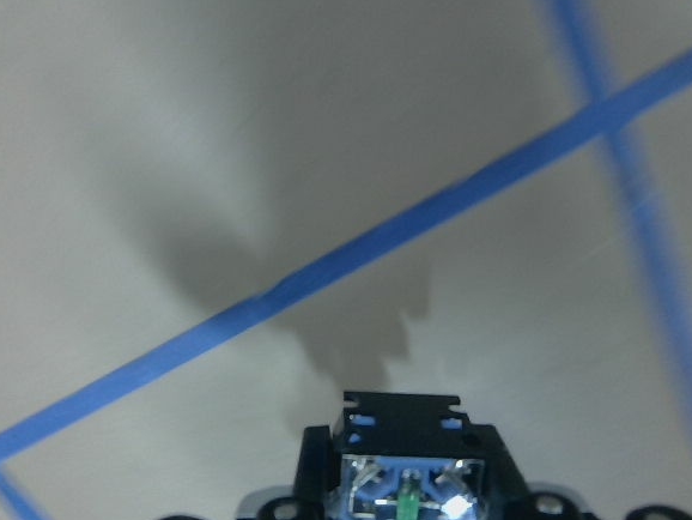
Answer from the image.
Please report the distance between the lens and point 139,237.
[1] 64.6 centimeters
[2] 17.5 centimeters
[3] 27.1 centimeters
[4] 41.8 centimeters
[2]
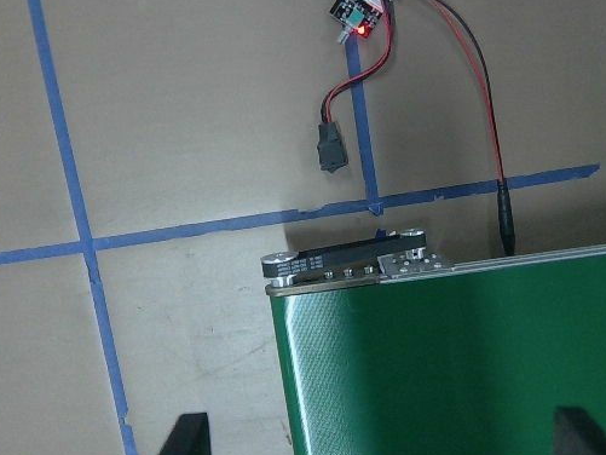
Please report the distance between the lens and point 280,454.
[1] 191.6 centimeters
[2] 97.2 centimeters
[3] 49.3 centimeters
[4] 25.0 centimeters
[3]
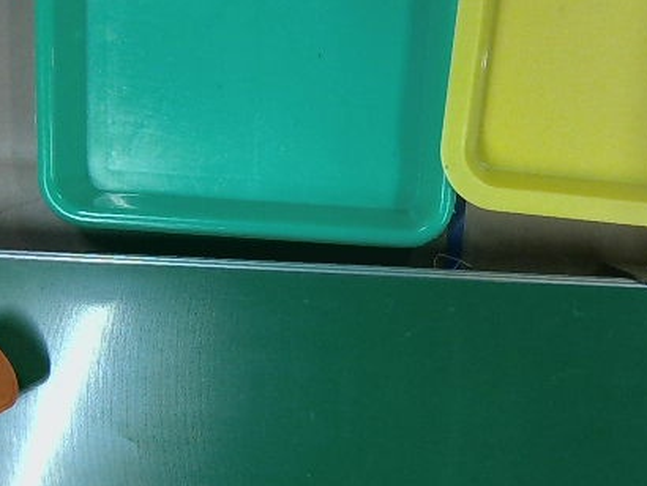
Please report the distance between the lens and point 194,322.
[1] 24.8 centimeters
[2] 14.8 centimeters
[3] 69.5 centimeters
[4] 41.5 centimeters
[4]
